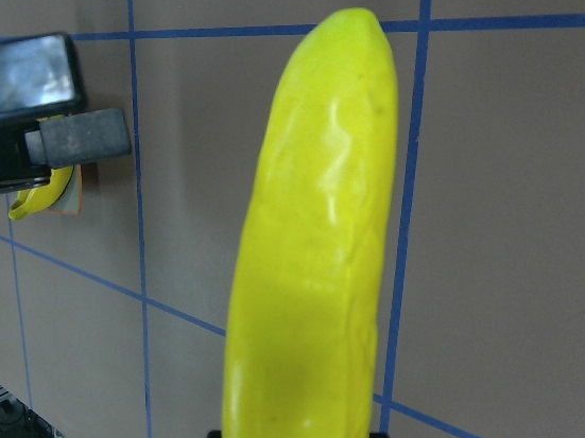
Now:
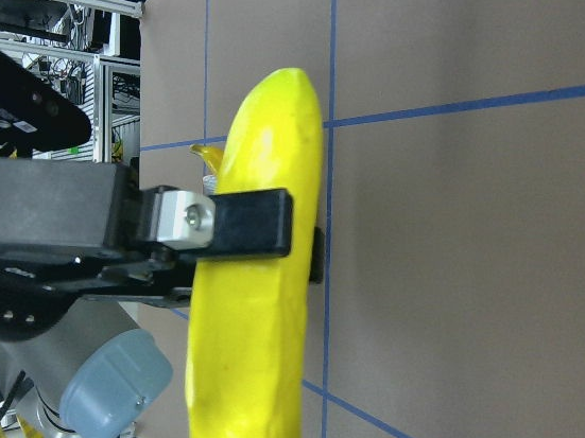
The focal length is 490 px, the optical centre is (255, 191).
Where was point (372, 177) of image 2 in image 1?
[175, 95]
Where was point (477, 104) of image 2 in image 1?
[269, 28]
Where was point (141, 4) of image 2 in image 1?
out of view
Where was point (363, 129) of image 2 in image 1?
[164, 44]
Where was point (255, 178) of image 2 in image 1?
moved
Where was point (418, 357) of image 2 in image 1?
[224, 262]
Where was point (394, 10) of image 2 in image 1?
out of view
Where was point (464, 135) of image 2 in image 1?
[258, 58]
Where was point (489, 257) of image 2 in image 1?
hidden
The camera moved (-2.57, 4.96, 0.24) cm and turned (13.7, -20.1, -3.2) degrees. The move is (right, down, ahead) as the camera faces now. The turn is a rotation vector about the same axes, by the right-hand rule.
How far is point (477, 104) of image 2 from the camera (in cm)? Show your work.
In image 1: (269, 28)
Lens distortion: small
Corrected for the turn = (269, 28) rotated by (-13.7, 20.1, 3.2) degrees = (452, 150)
Parallax in y = 150 − 104 = 46 px
Pixels from centre = 150 − 191 = -41 px
Depth = (focal length × move down − pixels from centre × move ahead) ÷ parallax = (490 × 4.96 − (-41) × 0.24) ÷ 46 = (2430.4 − (-9.84)) ÷ 46 = 2440.24 ÷ 46 = 53.0 cm
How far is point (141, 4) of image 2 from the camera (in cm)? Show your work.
In image 1: out of view, so can't triangulate
Depth ≈ 135.4 cm
